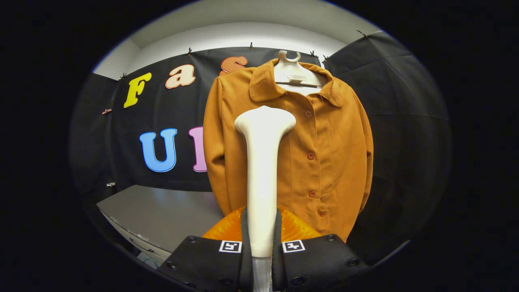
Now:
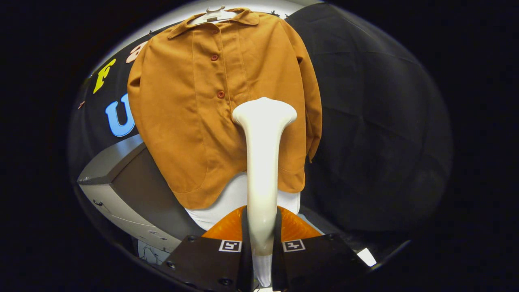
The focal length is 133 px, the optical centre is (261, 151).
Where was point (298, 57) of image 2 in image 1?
[367, 152]
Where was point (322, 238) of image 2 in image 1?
on the gripper
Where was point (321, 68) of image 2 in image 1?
hidden
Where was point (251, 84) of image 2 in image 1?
[336, 184]
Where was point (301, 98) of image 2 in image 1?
[364, 190]
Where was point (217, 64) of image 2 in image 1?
[314, 162]
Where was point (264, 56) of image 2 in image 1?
[347, 154]
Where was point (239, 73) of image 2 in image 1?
[329, 173]
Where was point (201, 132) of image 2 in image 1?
hidden
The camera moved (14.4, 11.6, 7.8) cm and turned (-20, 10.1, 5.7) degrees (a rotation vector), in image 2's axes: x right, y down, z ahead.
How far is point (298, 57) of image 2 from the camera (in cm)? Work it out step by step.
Match in image 1: (367, 152)
Lens distortion: too large to triangulate
Estimated depth ≈ 21.9 cm
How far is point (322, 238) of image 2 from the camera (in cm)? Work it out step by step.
Match in image 1: it moves with the camera, so can't triangulate
Estimated depth ≈ 6.2 cm
